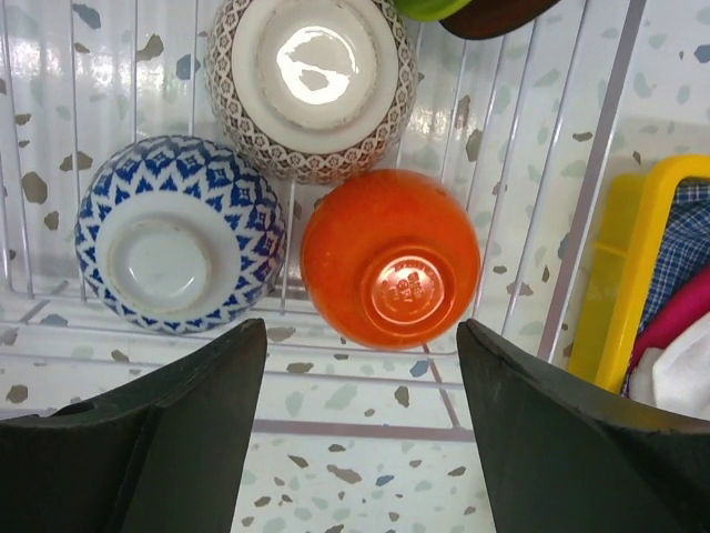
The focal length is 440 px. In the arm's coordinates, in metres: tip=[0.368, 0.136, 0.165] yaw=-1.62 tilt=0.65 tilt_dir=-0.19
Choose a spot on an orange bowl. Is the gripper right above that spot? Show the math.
Orange bowl: at (391, 254)
Going straight down, the gripper lands at: (344, 273)
Offset right in the image ≈ 0.022 m
Offset up in the image ≈ 0.011 m
Image right, in the arm's axes = (cos(yaw), sin(yaw)) = (cos(-1.62), sin(-1.62)) = (-0.049, -0.999)
Image up, in the arm's axes = (-sin(yaw), cos(yaw)) = (0.999, -0.049)
Move = offset right × image right + offset up × image up = 0.022 × (-0.049, -0.999) + 0.011 × (0.999, -0.049) = (0.010, -0.023) m
Goal = tip + move = (0.368, 0.136) + (0.010, -0.023) = (0.378, 0.113) m
Distance to move = √(0.010² + (-0.023)²) = 0.025 m
Lined up (within 0.02 m)? 0.025 ≥ 0.02, so no
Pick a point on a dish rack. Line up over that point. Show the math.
Dish rack: at (100, 77)
Going straight down, the gripper lands at: (344, 273)
Offset right in the image ≈ -0.137 m
Offset up in the image ≈ 0.104 m
Image right, in the arm's axes = (cos(yaw), sin(yaw)) = (cos(-1.62), sin(-1.62)) = (-0.049, -0.999)
Image up, in the arm's axes = (-sin(yaw), cos(yaw)) = (0.999, -0.049)
Move = offset right × image right + offset up × image up = -0.137 × (-0.049, -0.999) + 0.104 × (0.999, -0.049) = (0.111, 0.132) m
Goal = tip + move = (0.368, 0.136) + (0.111, 0.132) = (0.479, 0.268) m
Distance to move = √(0.111² + 0.132²) = 0.172 m
Lined up already (within 0.02 m)? 0.172 ≥ 0.02, so no
